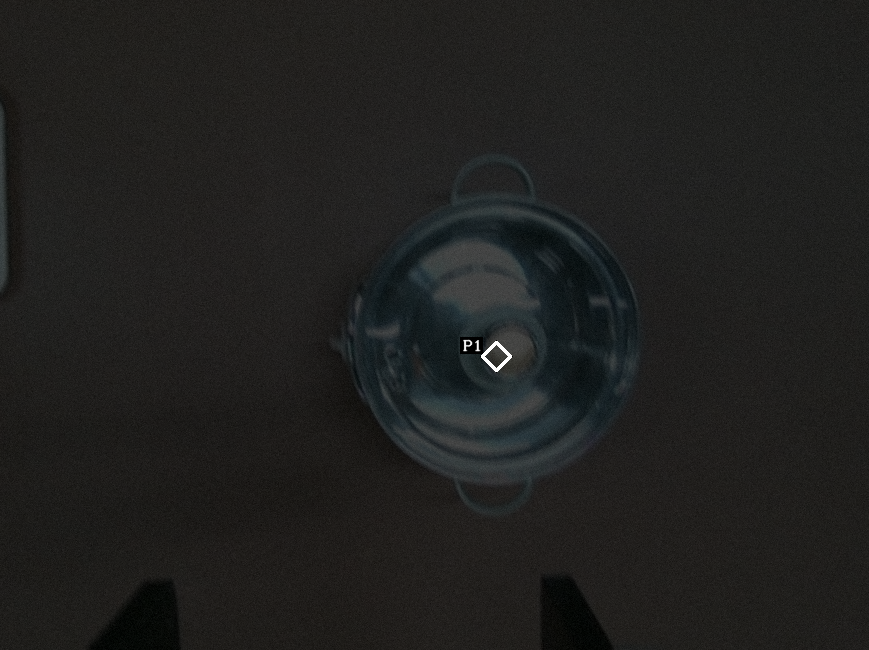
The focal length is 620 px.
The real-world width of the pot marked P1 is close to 0.24 m.
